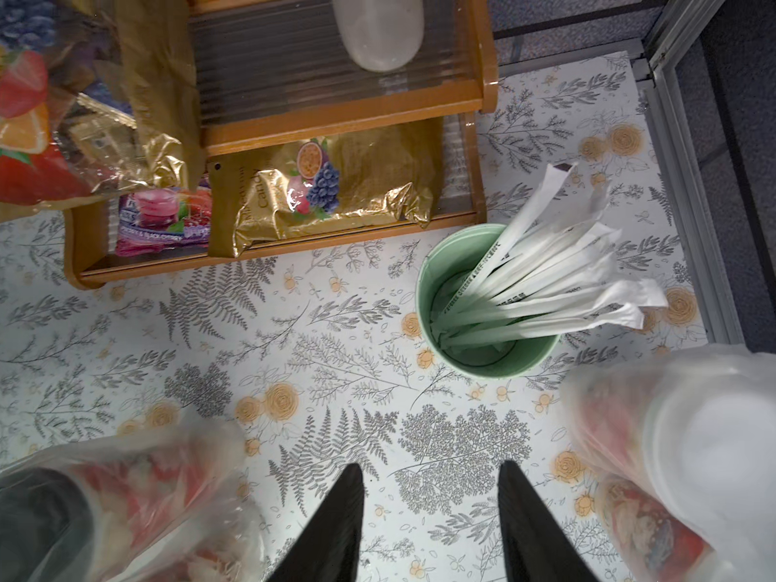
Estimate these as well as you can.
Question: What forward advance puts the fingertips level with the green cup?
Answer: 19.6 cm.

Question: How far left or right should I steer the arm to line up with the green cup?
Answer: Right: 2.3 cm.

